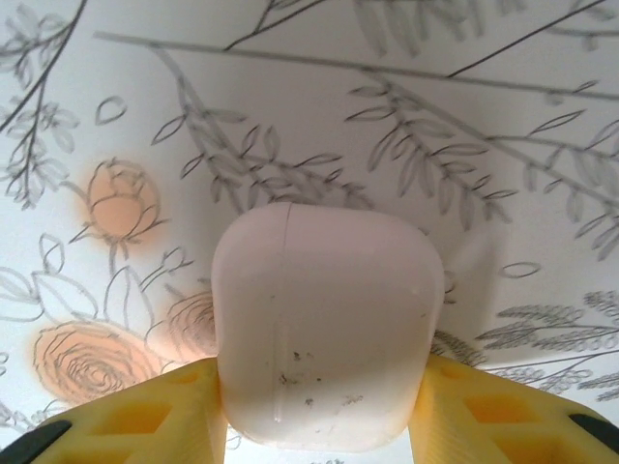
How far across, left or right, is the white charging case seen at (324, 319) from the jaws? right: 0.1 cm
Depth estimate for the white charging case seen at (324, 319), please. 7.0 cm
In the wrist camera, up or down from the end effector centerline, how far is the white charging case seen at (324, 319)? up: 2.7 cm
